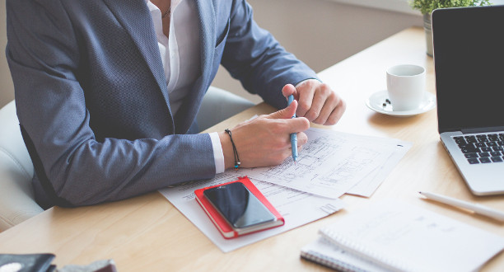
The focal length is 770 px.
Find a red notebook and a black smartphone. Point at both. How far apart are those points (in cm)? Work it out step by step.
Red notebook: at (227, 226), depth ≈ 121.8 cm
Black smartphone: at (239, 205), depth ≈ 125.0 cm
Difference in the image plane ≈ 3.5 cm
Depth difference = 125.0 - 121.8 = 3.2 cm
Distance = √(difference in the image plane² + depth difference²) = √(3.5² + 3.2²) = 4.7 cm
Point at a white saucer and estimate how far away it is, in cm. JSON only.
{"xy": [388, 109], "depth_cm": 157.3}
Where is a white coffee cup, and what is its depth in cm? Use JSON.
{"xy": [406, 86], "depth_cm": 152.4}
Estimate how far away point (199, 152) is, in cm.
136.0
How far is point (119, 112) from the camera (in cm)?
149.2
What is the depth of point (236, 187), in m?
1.305
